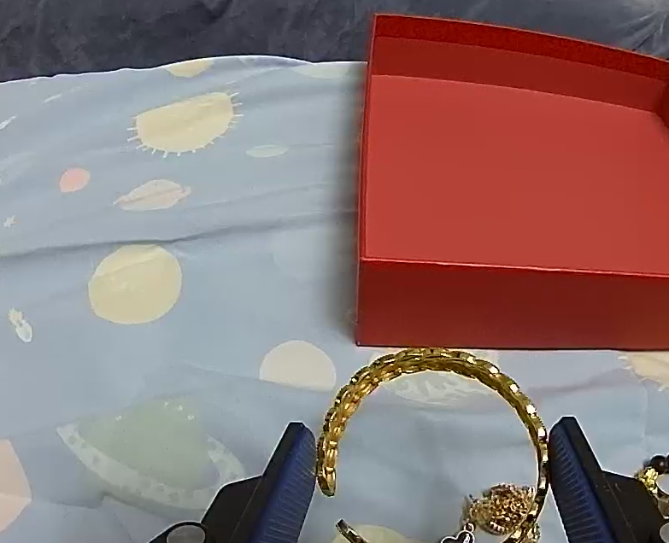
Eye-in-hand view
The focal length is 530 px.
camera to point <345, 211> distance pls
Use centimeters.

26.2 cm

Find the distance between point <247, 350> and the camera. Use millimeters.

207 mm

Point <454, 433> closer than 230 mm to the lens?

yes

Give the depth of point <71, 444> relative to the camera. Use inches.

6.5 in

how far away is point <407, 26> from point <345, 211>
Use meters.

0.164 m

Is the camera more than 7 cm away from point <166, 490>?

yes

